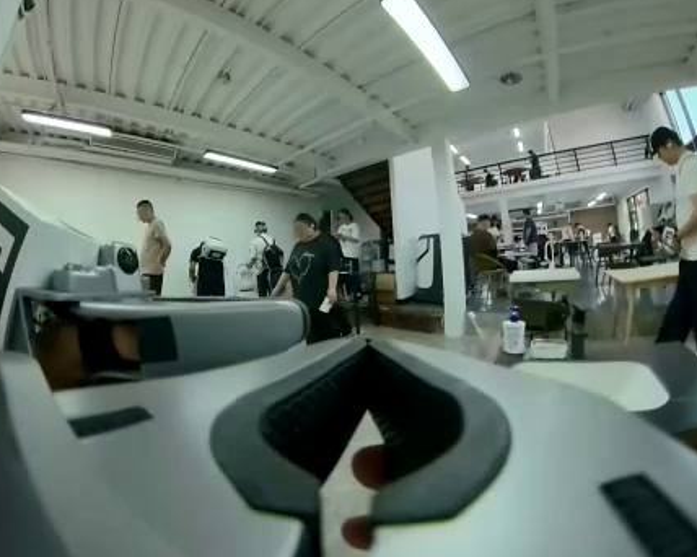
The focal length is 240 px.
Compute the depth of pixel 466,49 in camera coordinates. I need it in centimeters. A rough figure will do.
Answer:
126
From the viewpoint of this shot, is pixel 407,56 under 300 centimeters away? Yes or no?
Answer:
Yes
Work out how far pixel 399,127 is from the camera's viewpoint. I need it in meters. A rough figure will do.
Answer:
2.45
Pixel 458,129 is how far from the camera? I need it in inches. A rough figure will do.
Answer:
91
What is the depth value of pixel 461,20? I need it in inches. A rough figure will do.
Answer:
39
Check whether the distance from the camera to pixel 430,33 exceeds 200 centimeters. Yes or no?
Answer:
No
